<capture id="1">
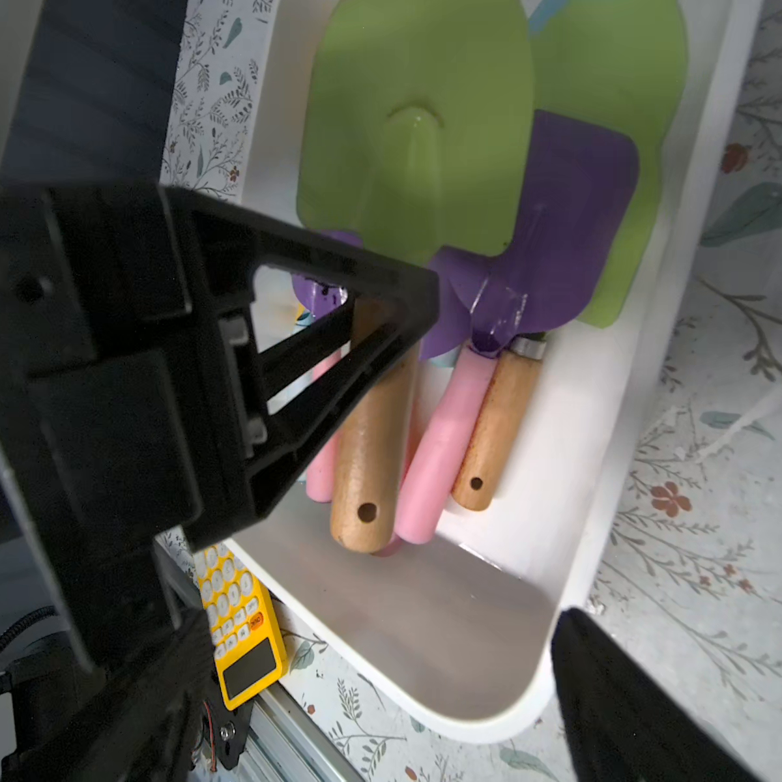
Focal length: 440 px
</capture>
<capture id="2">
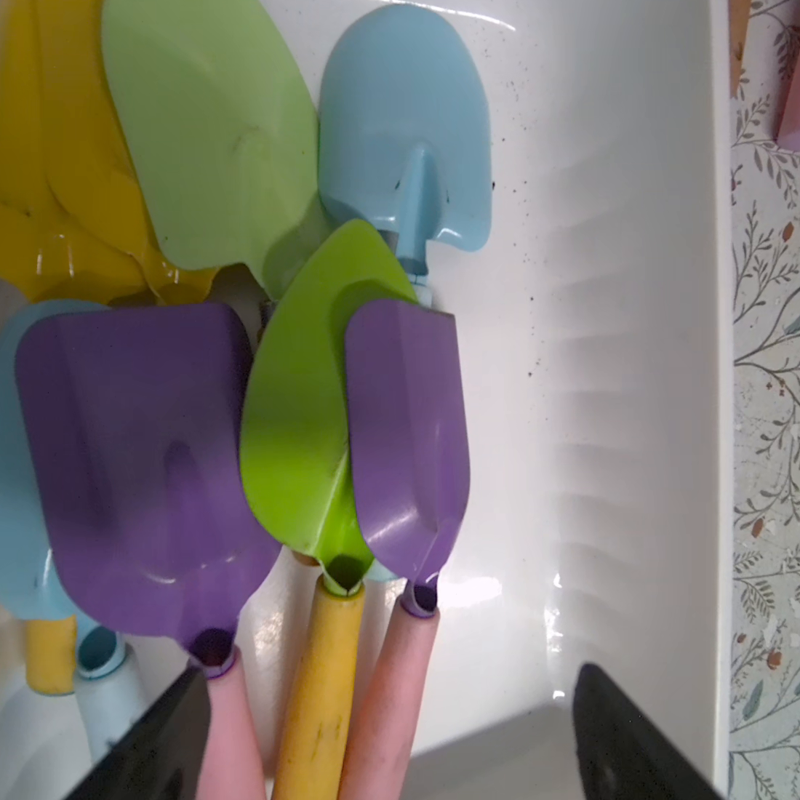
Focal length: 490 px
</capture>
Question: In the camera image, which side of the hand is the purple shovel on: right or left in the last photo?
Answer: left

